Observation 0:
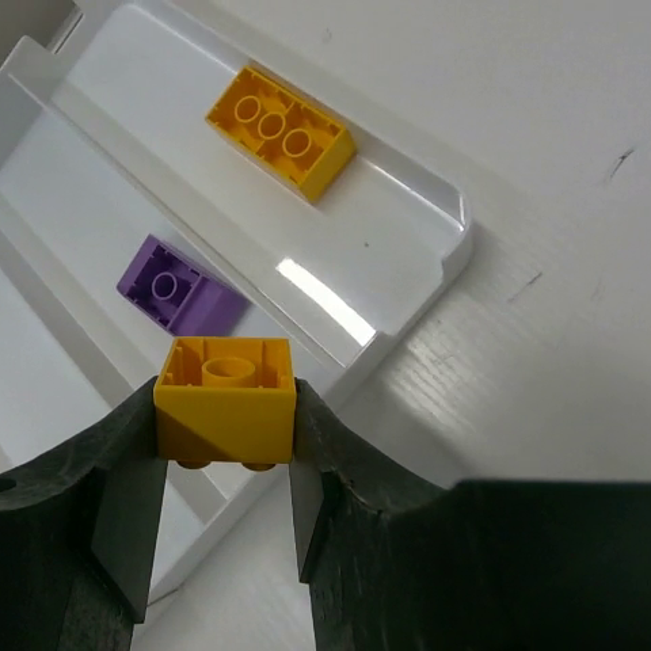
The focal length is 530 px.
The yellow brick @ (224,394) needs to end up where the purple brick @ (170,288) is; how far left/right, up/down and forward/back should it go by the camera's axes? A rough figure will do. left 3 cm, up 3 cm and forward 13 cm
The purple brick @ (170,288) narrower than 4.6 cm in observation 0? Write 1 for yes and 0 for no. 1
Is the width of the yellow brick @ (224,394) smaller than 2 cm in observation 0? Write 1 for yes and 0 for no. 0
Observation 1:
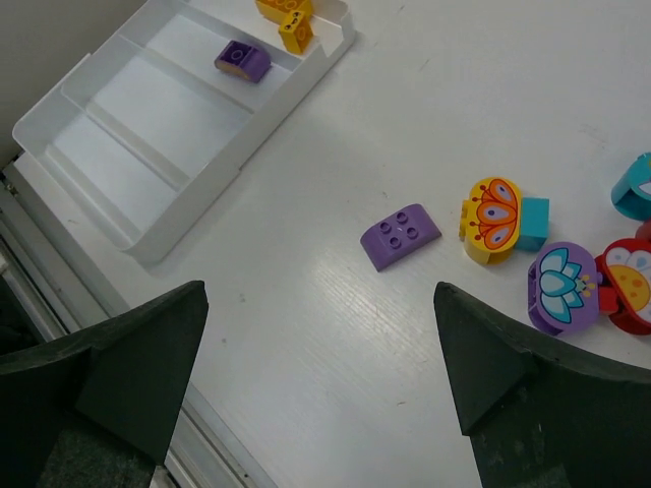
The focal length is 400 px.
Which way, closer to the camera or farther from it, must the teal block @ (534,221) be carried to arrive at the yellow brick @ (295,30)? farther
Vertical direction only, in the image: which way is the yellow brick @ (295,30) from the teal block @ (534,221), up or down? up
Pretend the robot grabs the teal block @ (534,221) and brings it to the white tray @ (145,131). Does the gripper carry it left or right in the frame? left
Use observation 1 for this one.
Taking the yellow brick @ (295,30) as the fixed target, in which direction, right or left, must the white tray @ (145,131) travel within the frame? right
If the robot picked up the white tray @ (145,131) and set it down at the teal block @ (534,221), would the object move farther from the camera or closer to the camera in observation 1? closer
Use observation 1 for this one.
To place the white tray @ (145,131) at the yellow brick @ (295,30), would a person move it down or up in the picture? up
